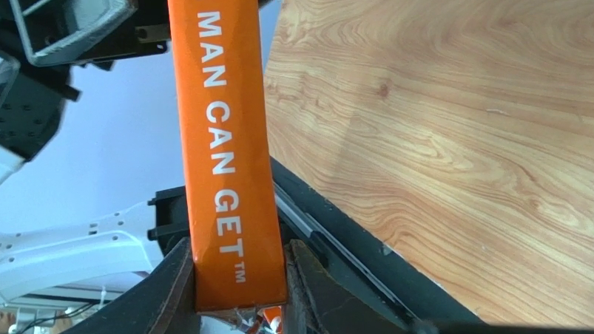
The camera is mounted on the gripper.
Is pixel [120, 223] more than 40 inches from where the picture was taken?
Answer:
nope
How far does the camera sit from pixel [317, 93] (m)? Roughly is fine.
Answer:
~0.55 meters
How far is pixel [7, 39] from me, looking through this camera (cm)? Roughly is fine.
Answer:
~32 centimeters
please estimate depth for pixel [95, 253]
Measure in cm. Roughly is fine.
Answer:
~45 centimeters
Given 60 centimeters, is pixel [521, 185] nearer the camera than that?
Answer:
yep
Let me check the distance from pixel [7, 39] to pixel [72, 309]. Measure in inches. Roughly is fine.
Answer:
~23 inches
